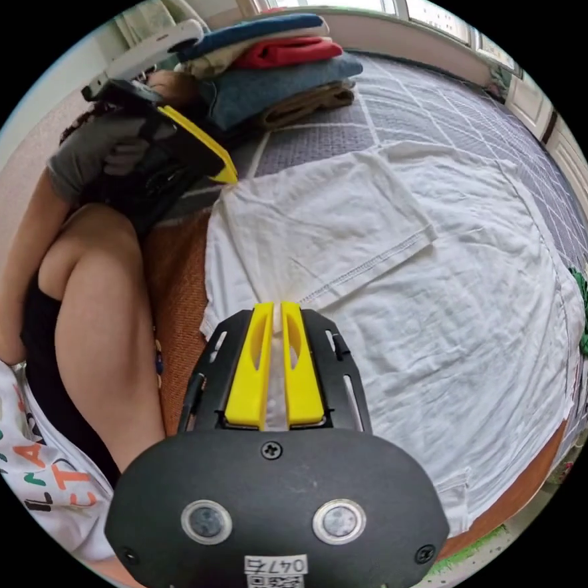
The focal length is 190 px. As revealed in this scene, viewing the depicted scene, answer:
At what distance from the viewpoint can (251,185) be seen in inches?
10.65

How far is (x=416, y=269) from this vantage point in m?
0.225

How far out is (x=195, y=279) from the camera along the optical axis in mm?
255

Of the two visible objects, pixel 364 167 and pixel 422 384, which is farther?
pixel 364 167

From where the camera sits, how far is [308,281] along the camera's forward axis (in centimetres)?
23.4

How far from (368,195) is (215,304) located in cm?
27.4

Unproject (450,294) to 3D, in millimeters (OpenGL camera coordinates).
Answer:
(221, 4, -210)

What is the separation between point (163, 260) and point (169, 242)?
0.035 metres

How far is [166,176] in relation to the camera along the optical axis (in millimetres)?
284

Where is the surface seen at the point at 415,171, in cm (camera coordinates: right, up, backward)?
(23.5, 24.0, -27.4)

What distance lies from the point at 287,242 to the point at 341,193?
0.116 metres

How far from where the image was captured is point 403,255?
0.753 feet

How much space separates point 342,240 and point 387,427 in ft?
0.817

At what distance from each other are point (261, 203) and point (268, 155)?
0.534 ft

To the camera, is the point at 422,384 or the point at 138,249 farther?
the point at 138,249

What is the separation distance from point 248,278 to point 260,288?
0.023 meters

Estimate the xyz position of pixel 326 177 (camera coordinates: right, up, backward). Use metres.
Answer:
(0.052, 0.186, -0.265)

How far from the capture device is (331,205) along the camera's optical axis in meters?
0.252

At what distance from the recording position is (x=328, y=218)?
24.8 centimetres

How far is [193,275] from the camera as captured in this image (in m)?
0.258

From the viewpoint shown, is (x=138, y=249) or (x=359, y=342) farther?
(x=138, y=249)
